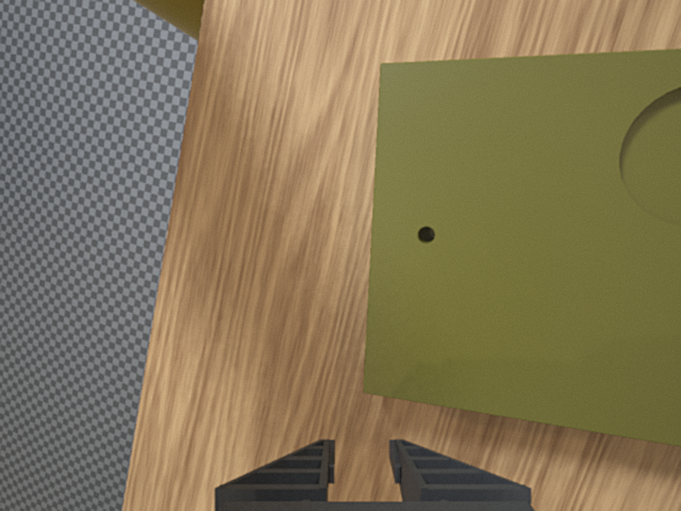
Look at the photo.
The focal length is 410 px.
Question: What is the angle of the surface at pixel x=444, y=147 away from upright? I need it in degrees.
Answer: 90°

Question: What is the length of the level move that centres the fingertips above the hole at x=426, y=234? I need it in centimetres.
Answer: 8.0 cm

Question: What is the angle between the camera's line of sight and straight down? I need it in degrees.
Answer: 17°

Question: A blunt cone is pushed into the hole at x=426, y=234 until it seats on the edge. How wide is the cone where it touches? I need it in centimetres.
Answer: 0.8 cm

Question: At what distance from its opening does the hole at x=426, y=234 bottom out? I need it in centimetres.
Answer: 1.1 cm

